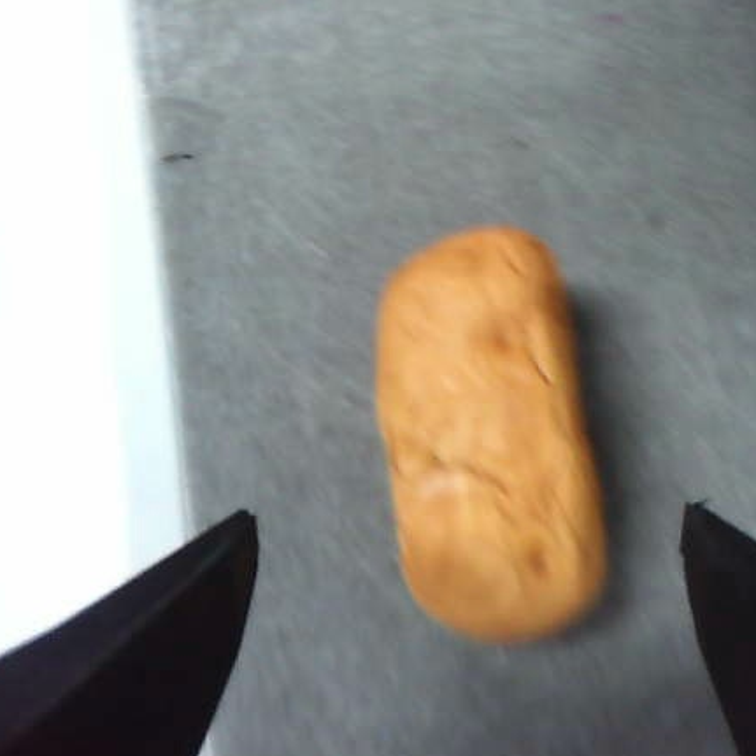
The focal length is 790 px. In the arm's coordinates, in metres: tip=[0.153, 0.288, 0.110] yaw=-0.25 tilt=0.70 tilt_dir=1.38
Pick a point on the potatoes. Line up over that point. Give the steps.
Potatoes: pixel (492, 428)
Spot straight below the gripper: (479, 555)
Error right in the picture ≈ 0.003 m
Error up in the picture ≈ 0.025 m
Picture right, in the arm's axes = (cos(yaw), sin(yaw)) = (cos(-0.25), sin(-0.25)) = (0.969, -0.247)
Picture up, in the arm's axes = (-sin(yaw), cos(yaw)) = (0.247, 0.969)
Move = error right × picture right + error up × picture up = 0.003 × (0.969, -0.247) + 0.025 × (0.247, 0.969) = (0.009, 0.023) m
New position = tip + move = (0.153, 0.288) + (0.009, 0.023) = (0.162, 0.311) m
Length of the move = √(0.009² + 0.023²) = 0.025 m
Lined up already (within 0.02 m)? 0.025 ≥ 0.02, so no
